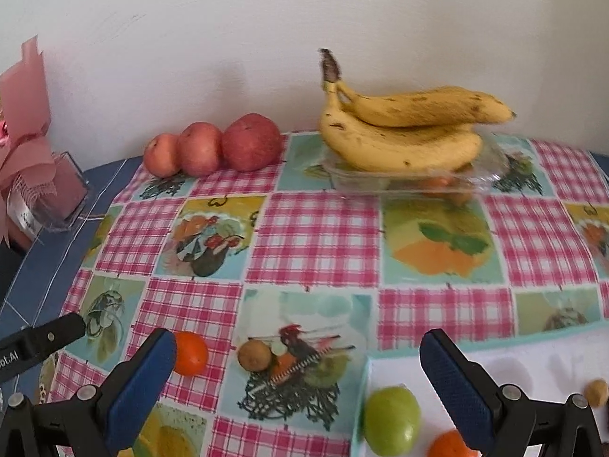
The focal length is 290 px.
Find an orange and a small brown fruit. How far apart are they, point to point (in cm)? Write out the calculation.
Orange: pixel (192, 346), depth ~ 21.7 cm
Small brown fruit: pixel (254, 355), depth ~ 21.0 cm
Offset across the image ~ 5.4 cm
Depth offset = 21.7 - 21.0 = 0.7 cm
Straight-line distance = sqrt(offset across the image**2 + depth offset**2) = sqrt(5.4**2 + 0.7**2) = 5.4 cm
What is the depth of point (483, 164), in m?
0.229
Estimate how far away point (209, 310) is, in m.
0.264
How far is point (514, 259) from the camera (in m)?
0.214
